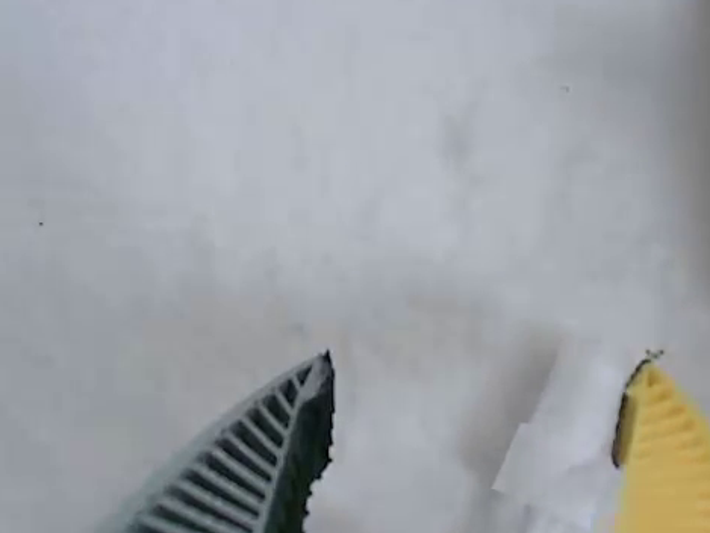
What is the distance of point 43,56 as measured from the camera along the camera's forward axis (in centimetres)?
21.7

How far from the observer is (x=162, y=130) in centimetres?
20.5

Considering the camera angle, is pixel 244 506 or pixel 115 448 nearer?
pixel 244 506

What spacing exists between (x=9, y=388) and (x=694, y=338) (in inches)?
7.13

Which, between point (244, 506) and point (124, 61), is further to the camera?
point (124, 61)

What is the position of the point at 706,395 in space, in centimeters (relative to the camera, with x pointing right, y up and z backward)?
(8.8, -3.2, -16.7)

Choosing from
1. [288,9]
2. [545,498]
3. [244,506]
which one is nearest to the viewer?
[244,506]

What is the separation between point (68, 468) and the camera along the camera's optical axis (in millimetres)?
182

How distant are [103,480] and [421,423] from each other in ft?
0.27

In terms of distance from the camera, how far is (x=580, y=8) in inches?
7.83

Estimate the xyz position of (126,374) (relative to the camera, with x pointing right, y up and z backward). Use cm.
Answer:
(-6.1, -2.9, -18.7)

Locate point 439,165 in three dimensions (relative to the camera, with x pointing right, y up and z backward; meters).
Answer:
(0.024, 0.028, -0.191)

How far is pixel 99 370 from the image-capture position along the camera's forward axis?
0.616ft

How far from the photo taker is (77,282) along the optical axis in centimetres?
19.5

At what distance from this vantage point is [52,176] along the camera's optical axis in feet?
0.67

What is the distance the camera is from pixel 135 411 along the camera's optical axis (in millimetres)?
184

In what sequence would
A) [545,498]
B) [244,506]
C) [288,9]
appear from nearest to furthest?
[244,506] < [545,498] < [288,9]

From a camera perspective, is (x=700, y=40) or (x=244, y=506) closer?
(x=244, y=506)

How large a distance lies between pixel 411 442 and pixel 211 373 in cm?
5.6

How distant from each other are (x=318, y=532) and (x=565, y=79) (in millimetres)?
140

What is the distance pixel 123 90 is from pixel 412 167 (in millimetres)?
91

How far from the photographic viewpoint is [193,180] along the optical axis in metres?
0.20
